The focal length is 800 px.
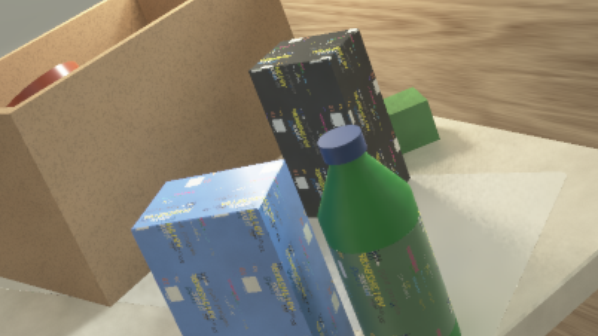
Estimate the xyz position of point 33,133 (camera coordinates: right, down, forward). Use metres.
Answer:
(-0.244, -0.032, 0.721)

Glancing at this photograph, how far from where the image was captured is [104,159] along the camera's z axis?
78.1 cm

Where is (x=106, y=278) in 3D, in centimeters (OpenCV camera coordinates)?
(-19.0, 10.9, 78.9)

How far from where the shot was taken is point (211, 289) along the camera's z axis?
0.558m

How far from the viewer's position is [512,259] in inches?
25.55

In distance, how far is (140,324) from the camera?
74.9 cm

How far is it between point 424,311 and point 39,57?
0.646 meters

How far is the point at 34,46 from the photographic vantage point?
98.6cm

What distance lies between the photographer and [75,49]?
103.1 cm

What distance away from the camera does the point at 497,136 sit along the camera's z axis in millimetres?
831

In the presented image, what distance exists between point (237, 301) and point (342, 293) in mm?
150

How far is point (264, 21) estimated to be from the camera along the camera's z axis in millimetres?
942

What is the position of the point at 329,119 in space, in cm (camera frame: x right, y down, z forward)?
(2.7, -4.4, 73.4)

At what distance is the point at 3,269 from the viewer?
92.4 cm
